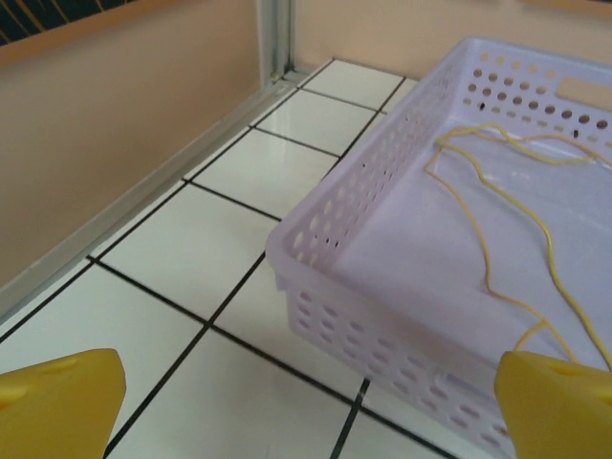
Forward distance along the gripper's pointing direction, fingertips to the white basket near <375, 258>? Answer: Roughly 165 mm
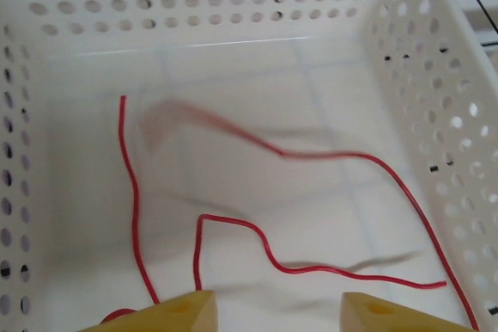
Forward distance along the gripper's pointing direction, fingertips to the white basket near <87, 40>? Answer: Roughly 167 mm
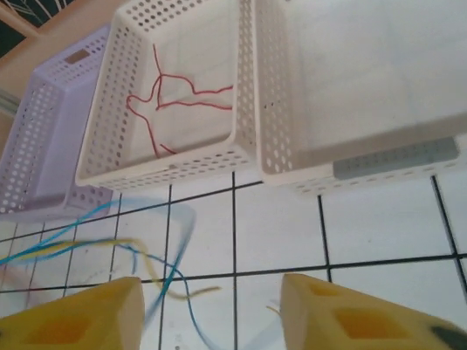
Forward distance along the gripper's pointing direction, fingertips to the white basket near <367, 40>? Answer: Roughly 334 mm
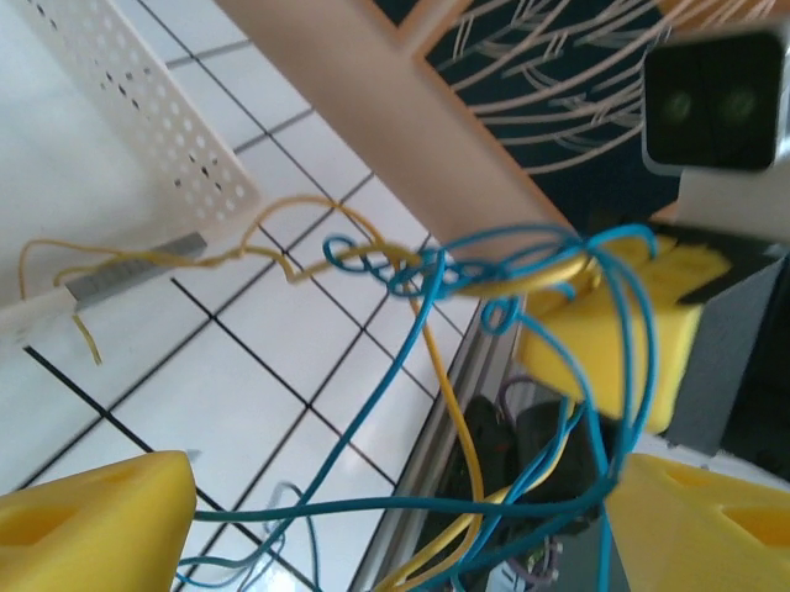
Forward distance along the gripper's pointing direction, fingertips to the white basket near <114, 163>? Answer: Roughly 305 mm
